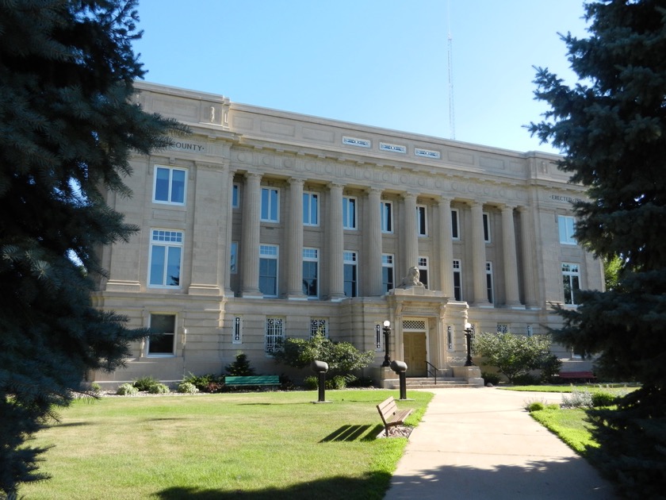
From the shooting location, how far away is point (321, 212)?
1416 inches

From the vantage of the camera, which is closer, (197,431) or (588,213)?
(588,213)

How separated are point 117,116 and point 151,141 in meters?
0.57

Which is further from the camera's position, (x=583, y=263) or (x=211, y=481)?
(x=583, y=263)

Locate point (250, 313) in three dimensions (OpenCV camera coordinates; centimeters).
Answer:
(-483, 372, 3166)

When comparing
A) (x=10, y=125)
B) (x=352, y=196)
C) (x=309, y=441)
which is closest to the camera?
(x=10, y=125)

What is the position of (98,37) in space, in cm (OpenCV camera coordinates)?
(-281, -254, 650)

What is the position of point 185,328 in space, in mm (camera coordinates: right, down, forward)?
(-8047, 4316, 29688)

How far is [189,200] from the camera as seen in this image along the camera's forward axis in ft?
103

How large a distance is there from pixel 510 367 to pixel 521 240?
11853 millimetres

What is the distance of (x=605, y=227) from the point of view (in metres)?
7.55

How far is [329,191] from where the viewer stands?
35.8 meters

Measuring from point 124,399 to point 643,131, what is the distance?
68.4 ft

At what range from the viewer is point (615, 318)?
6.37 meters

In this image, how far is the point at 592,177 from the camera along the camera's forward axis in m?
8.33

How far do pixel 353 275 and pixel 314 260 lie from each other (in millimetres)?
2919

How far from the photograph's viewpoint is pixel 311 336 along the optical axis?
1288 inches

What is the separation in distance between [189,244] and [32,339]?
85.9ft

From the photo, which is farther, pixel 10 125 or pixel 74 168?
pixel 74 168

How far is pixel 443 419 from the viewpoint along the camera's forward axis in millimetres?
14492

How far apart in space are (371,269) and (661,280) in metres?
28.8

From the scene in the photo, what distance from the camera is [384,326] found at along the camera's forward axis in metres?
28.5

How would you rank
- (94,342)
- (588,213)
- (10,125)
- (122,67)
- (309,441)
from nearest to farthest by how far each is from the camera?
(10,125) < (94,342) < (122,67) < (588,213) < (309,441)
